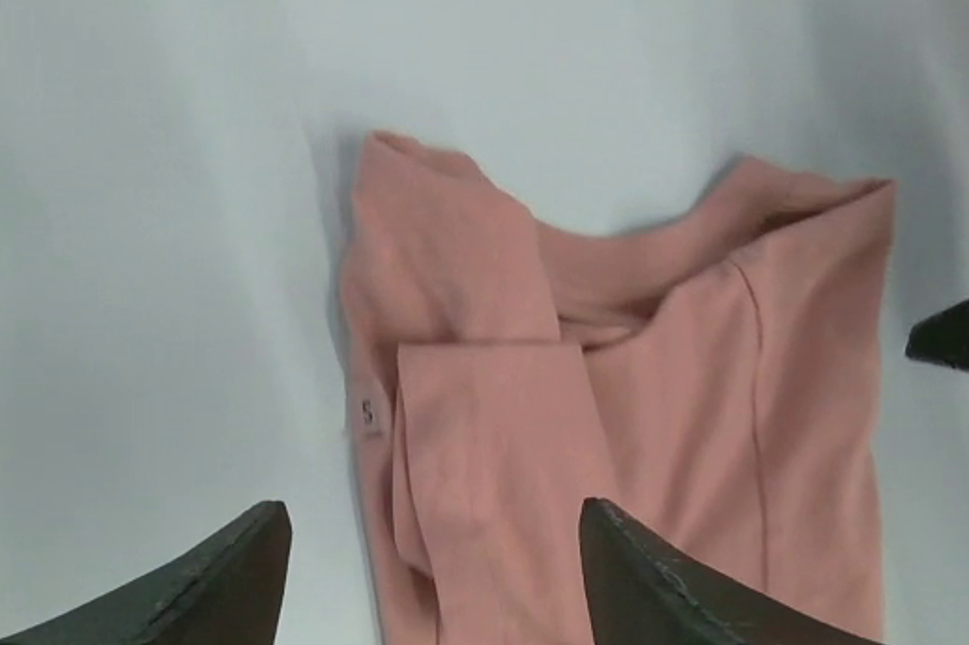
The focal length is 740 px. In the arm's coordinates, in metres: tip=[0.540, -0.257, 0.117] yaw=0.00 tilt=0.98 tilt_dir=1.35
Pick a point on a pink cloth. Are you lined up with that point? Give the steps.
Pink cloth: pixel (681, 371)
Spot straight below the gripper: (334, 495)
Gap right in the image ≈ 0.128 m
Gap up in the image ≈ 0.045 m
Image right, in the arm's axes = (cos(yaw), sin(yaw)) = (cos(0.00), sin(0.00)) = (1.000, 0.000)
Image up, in the arm's axes = (-sin(yaw), cos(yaw)) = (0.000, 1.000)
Move = gap right × image right + gap up × image up = 0.128 × (1.000, 0.000) + 0.045 × (0.000, 1.000) = (0.128, 0.045) m
Goal = tip + move = (0.540, -0.257) + (0.128, 0.045) = (0.668, -0.212) m
Distance to move = √(0.128² + 0.045²) = 0.136 m
Lined up (within 0.02 m)? 0.136 ≥ 0.02, so no
